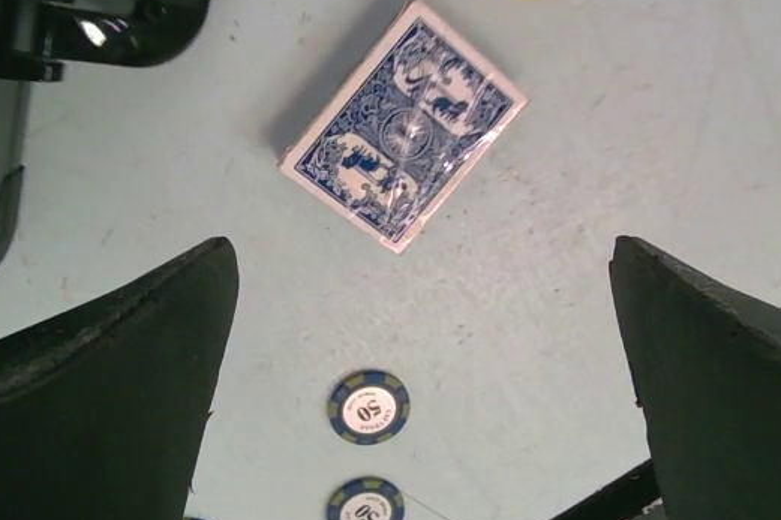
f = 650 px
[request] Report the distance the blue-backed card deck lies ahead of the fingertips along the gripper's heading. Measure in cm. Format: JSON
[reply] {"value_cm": 9.7}
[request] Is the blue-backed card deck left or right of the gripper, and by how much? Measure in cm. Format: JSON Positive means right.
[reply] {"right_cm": -1.5}
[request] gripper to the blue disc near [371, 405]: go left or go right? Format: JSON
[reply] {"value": "left"}
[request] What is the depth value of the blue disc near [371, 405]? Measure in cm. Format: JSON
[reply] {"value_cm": 31.6}
